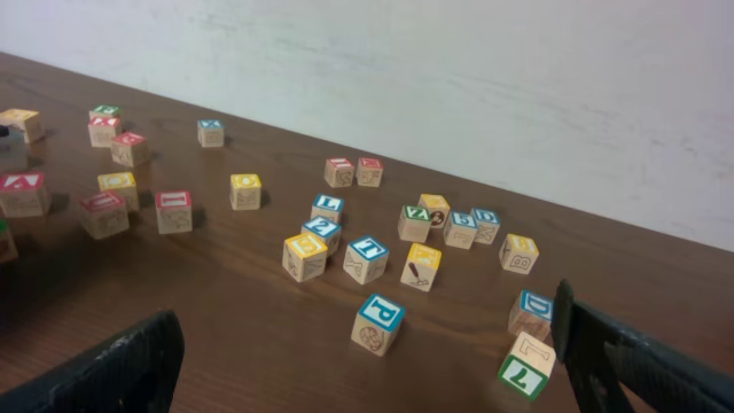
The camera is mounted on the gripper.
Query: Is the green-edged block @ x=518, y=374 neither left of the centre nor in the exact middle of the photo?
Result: yes
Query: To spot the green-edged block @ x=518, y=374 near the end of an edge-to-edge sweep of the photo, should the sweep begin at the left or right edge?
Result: left
